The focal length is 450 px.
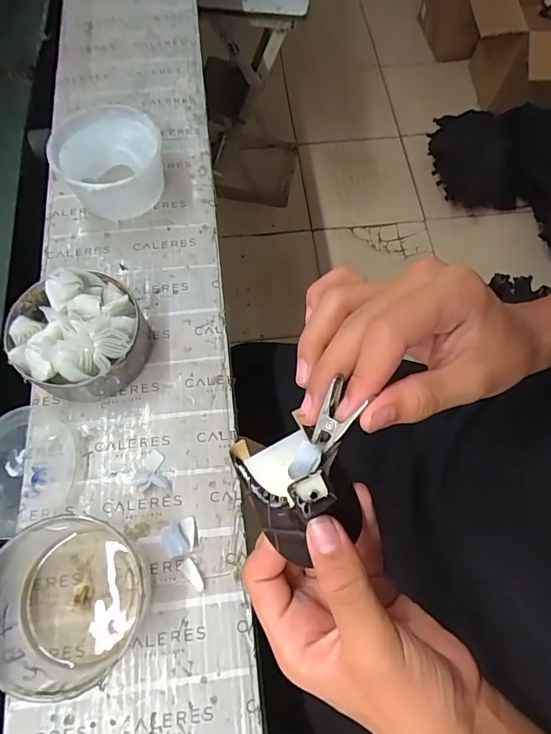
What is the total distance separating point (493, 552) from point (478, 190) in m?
1.612

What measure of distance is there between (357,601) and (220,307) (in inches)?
13.85

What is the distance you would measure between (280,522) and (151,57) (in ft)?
2.264

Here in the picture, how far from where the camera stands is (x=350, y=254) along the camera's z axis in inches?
62.66

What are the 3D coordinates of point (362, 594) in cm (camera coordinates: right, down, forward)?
(3.7, 9.7, 19.3)

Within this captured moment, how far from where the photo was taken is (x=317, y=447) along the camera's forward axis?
20.6cm

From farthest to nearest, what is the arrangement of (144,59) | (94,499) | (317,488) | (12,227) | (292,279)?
(292,279), (144,59), (12,227), (94,499), (317,488)

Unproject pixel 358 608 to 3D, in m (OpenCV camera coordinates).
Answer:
(0.035, 0.103, 0.192)

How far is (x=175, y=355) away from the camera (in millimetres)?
464

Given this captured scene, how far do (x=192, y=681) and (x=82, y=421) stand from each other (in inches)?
9.60

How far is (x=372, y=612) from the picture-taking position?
19.3cm

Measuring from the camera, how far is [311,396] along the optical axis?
21.3 cm

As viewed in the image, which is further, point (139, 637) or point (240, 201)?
point (240, 201)

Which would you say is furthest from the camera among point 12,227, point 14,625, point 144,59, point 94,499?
point 144,59

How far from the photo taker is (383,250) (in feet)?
5.110

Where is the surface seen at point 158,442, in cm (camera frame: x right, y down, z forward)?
(-11.1, 7.1, 42.8)

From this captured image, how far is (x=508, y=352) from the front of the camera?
0.226 metres

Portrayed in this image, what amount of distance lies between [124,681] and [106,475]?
0.165m

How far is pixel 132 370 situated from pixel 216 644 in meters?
0.255

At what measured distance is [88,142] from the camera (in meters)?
0.505

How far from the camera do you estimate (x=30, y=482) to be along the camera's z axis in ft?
1.361

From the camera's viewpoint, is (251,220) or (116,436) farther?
(251,220)

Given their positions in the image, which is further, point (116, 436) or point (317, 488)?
point (116, 436)
